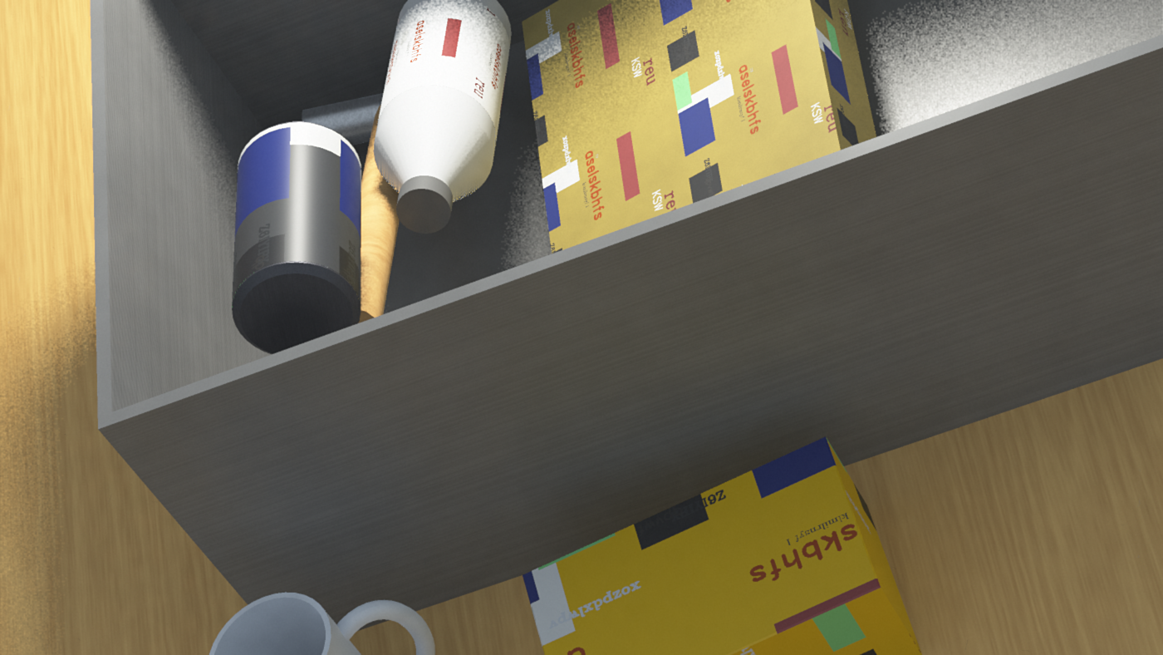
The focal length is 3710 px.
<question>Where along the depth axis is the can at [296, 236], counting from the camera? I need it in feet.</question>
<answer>6.2 ft</answer>
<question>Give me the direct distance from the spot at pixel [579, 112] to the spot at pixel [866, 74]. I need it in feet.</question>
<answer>0.5 ft</answer>
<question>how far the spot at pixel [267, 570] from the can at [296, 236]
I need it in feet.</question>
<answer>0.6 ft</answer>
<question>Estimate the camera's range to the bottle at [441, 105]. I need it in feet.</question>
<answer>6.7 ft</answer>
